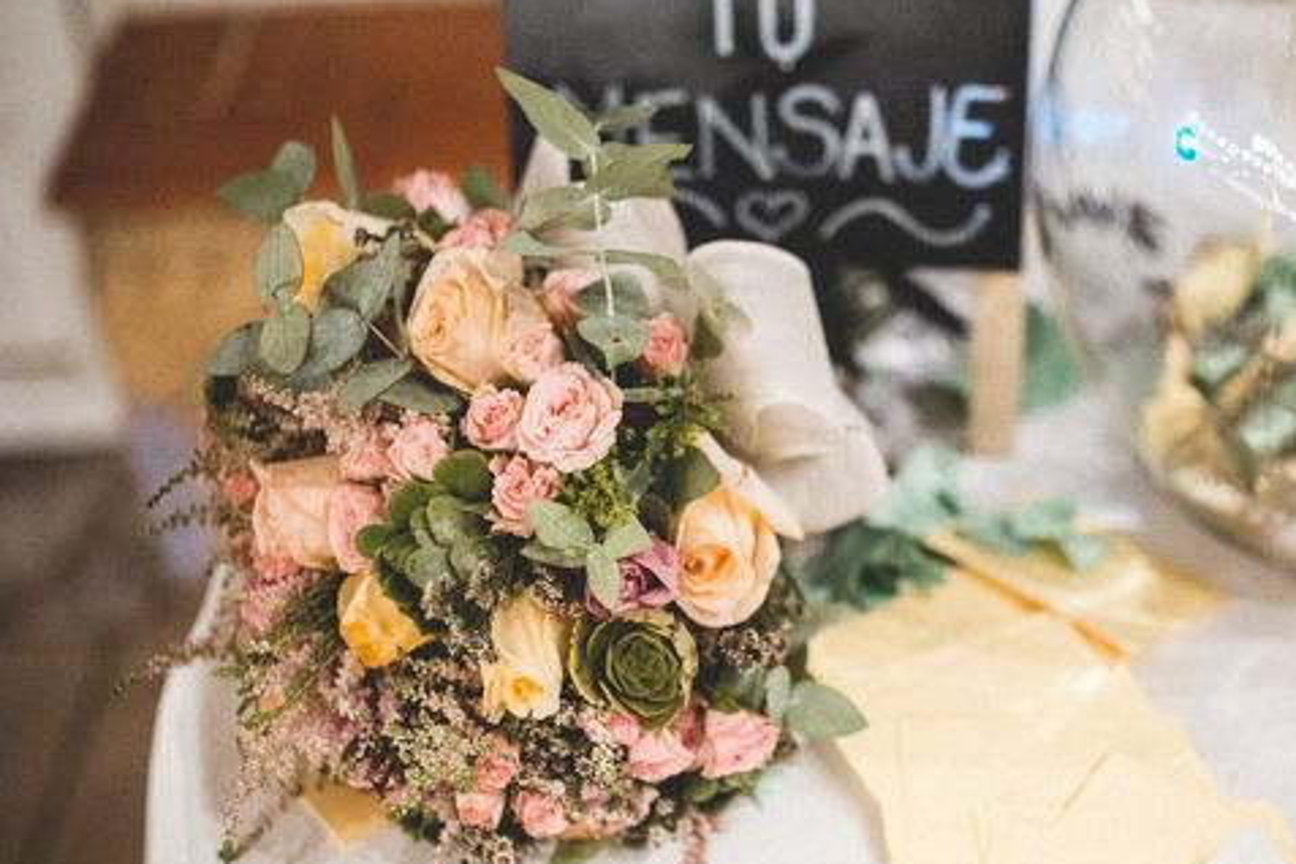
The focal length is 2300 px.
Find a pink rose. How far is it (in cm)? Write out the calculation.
Location: (569, 417)
Edge pixels: (536, 460), (601, 379)
Span in pixels = √((601 − 536)² + (460 − 379)²) = 104 px
Physical span ≈ 3.7 cm
Distance = focal length × physical span ÷ span in pixels = 2300 × 3.7 ÷ 104 = 81.8 cm
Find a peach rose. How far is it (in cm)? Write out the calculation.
Location: (729, 544)
Edge pixels: (715, 628), (743, 465)
Span in pixels = √((743 − 715)² + (628 − 465)²) = 165 px
Physical span ≈ 6.0 cm
Distance = focal length × physical span ÷ span in pixels = 2300 × 6.0 ÷ 165 = 83.6 cm
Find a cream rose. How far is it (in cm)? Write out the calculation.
Location: (471, 316)
Edge pixels: (452, 384), (487, 251)
Span in pixels = √((487 − 452)² + (384 − 251)²) = 138 px
Physical span ≈ 5.0 cm
Distance = focal length × physical span ÷ span in pixels = 2300 × 5.0 ÷ 138 = 83.3 cm
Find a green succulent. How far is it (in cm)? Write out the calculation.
Location: (637, 664)
Edge pixels: (569, 653), (694, 675)
Span in pixels = √((694 − 569)² + (675 − 653)²) = 127 px
Physical span ≈ 4.6 cm
Distance = focal length × physical span ÷ span in pixels = 2300 × 4.6 ÷ 127 = 83.3 cm
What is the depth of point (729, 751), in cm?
86.2
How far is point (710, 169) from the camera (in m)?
1.071
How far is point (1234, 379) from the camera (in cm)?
97.0
